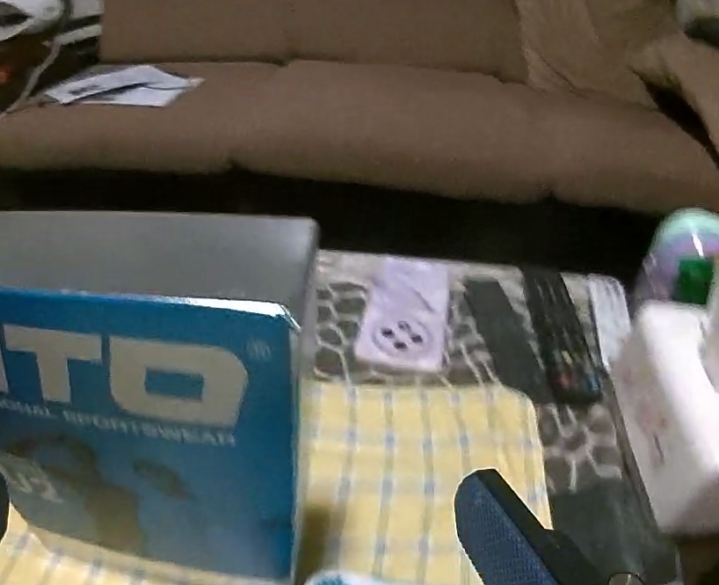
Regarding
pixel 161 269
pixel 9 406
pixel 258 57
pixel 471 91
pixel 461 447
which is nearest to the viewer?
pixel 161 269

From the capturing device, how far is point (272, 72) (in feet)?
4.132

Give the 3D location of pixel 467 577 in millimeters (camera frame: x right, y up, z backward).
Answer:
(75, -172, -298)

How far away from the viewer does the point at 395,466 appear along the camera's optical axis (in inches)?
14.31

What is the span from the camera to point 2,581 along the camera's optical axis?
24.9 cm

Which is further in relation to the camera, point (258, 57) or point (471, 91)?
point (258, 57)

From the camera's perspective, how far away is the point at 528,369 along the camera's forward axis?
444 mm

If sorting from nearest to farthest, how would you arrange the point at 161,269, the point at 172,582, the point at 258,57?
the point at 161,269
the point at 172,582
the point at 258,57

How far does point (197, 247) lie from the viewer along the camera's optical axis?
16.6 centimetres

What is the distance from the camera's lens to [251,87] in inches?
44.73

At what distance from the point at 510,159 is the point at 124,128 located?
74.2cm

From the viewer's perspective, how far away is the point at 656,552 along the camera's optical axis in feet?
0.996

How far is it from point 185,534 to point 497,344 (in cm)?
32.3

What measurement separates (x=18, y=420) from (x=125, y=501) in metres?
0.062

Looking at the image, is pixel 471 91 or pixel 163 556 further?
pixel 471 91

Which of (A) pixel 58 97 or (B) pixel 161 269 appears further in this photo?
(A) pixel 58 97

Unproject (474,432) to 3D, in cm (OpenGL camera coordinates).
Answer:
(8.8, -10.1, -38.9)

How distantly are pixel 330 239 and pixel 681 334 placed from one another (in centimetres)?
78.3

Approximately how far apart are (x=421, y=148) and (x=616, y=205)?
0.412 meters

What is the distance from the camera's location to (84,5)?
142.2 cm

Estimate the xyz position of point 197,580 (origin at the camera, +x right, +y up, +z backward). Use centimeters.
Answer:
(-8.5, -16.4, -26.5)

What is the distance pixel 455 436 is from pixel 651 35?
1.376 m

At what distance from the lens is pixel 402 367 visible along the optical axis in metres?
0.443
